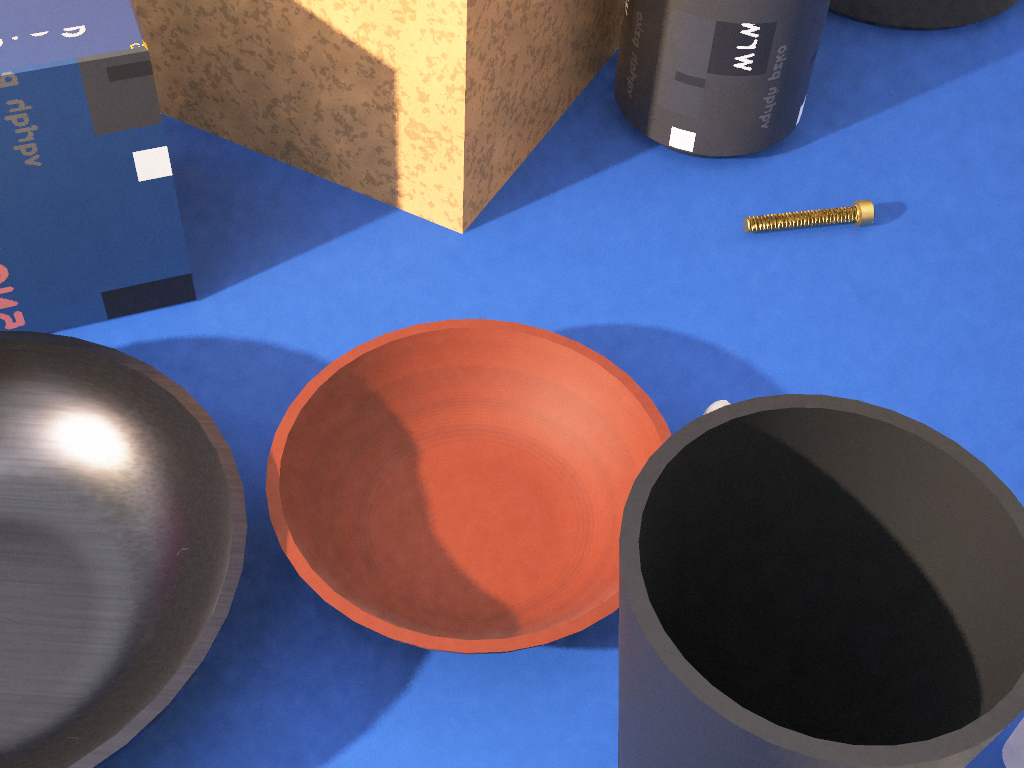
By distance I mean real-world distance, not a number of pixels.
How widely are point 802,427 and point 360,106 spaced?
0.198m

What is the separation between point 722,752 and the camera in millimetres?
196

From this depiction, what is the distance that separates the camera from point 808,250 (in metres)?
0.398

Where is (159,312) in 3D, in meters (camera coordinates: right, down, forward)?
(-0.097, -0.020, 0.370)

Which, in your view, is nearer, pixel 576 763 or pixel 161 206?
pixel 576 763

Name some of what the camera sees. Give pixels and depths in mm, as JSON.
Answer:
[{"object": "bolt", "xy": [813, 217], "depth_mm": 399}]

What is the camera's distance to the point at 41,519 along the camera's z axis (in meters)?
0.319

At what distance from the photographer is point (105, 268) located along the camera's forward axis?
1.159 feet

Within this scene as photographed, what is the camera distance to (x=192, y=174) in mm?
408

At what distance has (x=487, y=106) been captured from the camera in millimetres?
375

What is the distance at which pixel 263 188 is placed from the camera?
0.406m

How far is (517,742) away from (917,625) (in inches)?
3.71

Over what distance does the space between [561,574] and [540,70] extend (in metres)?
0.164

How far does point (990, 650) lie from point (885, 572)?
1.16 inches

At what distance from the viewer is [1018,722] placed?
0.983 ft

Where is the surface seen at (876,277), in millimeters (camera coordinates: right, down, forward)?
(106, -31, 392)

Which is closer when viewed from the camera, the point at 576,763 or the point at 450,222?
the point at 576,763

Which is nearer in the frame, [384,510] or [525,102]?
[384,510]
